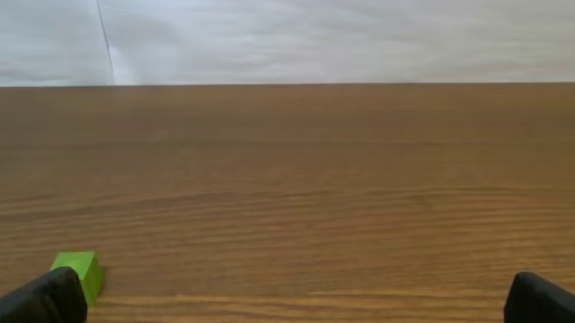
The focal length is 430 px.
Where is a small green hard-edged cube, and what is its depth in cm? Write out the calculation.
Location: (88, 264)
Edges: (65, 252), (100, 287)
Size in the image = √((100 - 65)² + (287 - 252)²) = 49 px
Physical size ≈ 3.6 cm
Depth = focal length × physical size / size in the image = 430 × 3.6 / 49 = 31.6 cm
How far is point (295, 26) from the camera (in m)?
0.585
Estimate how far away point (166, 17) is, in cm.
57.3
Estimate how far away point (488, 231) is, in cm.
36.7
